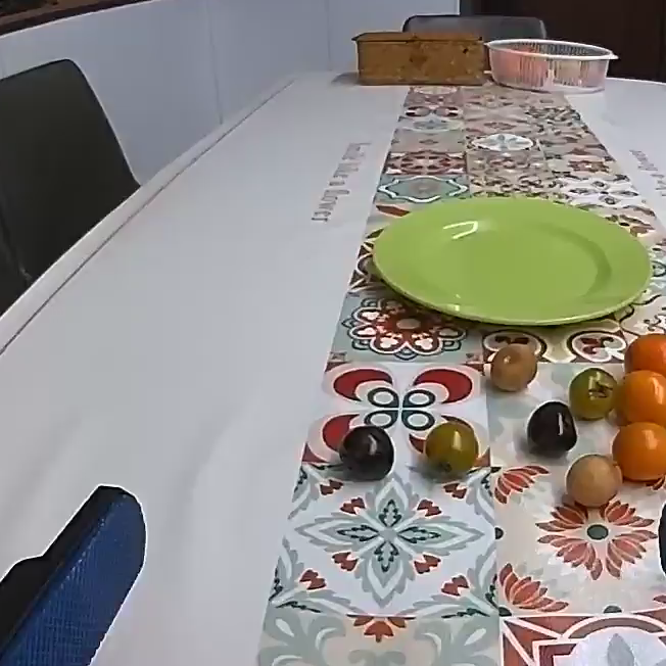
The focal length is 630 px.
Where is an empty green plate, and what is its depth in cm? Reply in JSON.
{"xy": [511, 257], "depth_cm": 51.4}
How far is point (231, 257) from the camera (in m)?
0.541
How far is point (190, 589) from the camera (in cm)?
25.3
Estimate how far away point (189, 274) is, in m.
0.517
